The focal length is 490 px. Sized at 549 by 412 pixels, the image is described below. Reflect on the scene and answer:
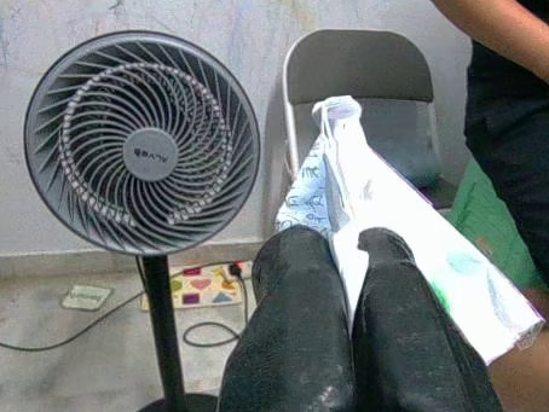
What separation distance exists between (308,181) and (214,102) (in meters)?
0.478

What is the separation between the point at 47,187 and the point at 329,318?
54.7 cm

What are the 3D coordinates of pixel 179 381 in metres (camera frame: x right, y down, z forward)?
(-0.160, 0.296, 0.826)

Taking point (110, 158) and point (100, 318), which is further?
point (100, 318)

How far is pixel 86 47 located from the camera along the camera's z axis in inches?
20.63

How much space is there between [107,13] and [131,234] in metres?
0.777

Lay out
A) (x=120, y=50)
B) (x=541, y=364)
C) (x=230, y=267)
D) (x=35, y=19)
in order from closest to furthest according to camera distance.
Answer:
(x=120, y=50)
(x=541, y=364)
(x=35, y=19)
(x=230, y=267)

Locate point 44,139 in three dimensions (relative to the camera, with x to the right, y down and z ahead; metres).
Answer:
(-0.243, -0.070, 0.534)

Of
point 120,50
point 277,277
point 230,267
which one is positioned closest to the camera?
point 277,277

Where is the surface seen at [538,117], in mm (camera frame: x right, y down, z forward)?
(371, -124, 677)

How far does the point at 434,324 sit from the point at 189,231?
1.818 feet

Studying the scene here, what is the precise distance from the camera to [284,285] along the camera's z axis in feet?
0.224

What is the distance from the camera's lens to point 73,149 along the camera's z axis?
547 millimetres

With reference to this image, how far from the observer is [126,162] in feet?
1.815

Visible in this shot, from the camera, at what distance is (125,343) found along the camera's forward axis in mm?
1162

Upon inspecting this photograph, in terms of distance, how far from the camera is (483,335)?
98mm

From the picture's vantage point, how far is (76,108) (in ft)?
1.749

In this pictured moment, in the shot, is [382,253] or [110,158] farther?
[110,158]

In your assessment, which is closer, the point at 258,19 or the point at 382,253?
the point at 382,253

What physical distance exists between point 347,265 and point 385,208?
0.103 ft

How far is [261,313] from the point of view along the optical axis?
2.60 inches

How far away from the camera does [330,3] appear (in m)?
1.226

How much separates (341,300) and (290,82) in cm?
112.4
